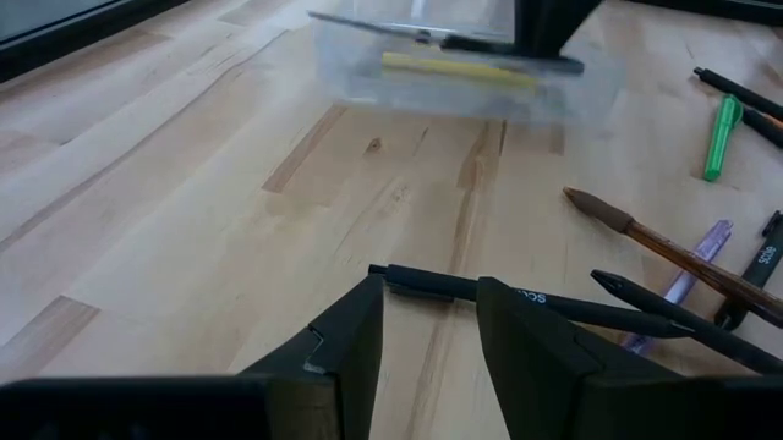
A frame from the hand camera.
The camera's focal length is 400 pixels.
If a robot mixed up left and right and fetched what it thought was the left one of the brown brush located at column 662, row 245 and the dark pen located at column 427, row 284 in this image, which would it bring, the dark pen located at column 427, row 284 or the brown brush located at column 662, row 245?
A: the brown brush
B: the dark pen
Answer: A
After a 180-degree roll of the camera about its lens axis, is the brown brush located at column 662, row 245 pictured to the left or right of the dark pen located at column 427, row 284?
A: left
B: right
Answer: A
